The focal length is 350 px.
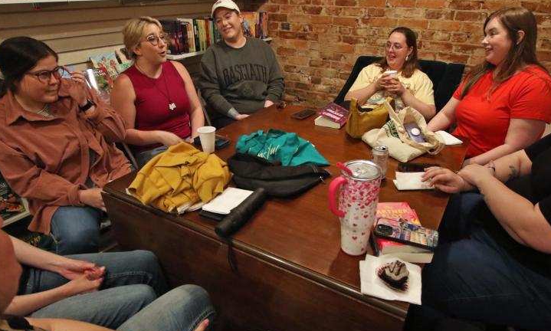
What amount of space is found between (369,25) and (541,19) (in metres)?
1.31

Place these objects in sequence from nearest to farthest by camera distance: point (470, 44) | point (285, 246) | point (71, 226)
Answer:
1. point (285, 246)
2. point (71, 226)
3. point (470, 44)

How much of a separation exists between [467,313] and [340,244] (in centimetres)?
56

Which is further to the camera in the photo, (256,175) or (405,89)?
(405,89)

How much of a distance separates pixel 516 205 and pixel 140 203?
1.31 metres

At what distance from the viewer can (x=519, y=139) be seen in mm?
1796

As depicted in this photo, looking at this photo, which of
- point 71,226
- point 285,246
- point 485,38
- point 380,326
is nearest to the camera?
point 380,326

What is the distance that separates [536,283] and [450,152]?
0.78 metres

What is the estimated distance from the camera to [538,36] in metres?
2.59

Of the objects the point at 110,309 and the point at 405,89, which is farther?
the point at 405,89

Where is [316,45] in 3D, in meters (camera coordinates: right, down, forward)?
(0.43, -1.23, 3.64)

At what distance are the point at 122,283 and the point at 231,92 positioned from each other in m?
1.95

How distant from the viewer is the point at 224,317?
126 cm

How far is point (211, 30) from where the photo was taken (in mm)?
3242

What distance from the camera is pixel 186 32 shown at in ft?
9.93

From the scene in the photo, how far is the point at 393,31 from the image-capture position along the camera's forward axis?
256 cm

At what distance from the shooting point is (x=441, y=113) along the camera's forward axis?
7.38 ft

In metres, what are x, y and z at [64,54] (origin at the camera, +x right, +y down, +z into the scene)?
(-1.43, -0.75, 2.45)

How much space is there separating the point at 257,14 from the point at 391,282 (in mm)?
3374

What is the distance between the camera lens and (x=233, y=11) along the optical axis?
9.11ft

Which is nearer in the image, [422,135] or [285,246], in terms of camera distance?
[285,246]

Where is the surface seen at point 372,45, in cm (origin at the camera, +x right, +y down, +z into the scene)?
(92, -113, 331)

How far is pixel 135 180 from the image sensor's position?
4.09 ft
